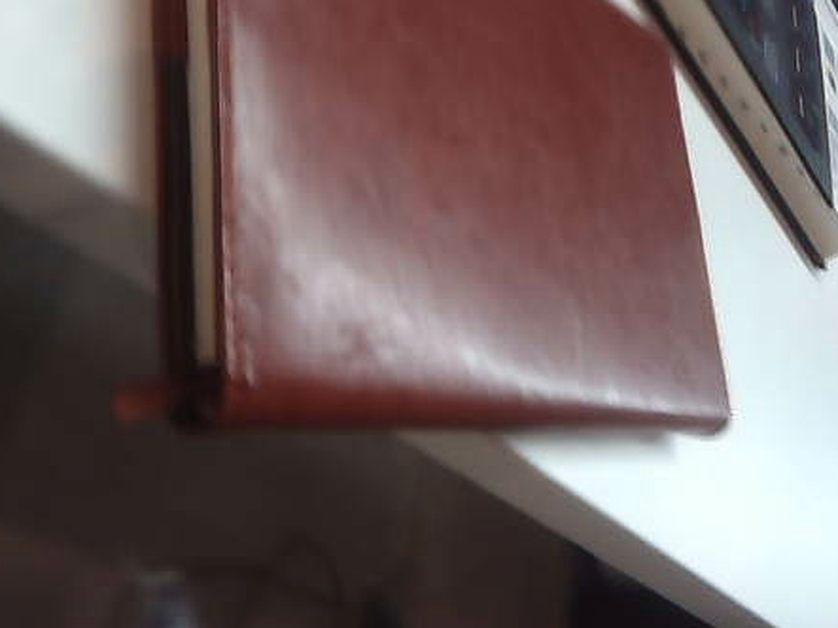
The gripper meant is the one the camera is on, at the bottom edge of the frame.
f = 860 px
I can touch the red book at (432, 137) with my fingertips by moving twenty-six millimetres right, twelve millimetres up and one hundred nineteen millimetres forward.
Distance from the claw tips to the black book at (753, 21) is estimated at four hundred nineteen millimetres.
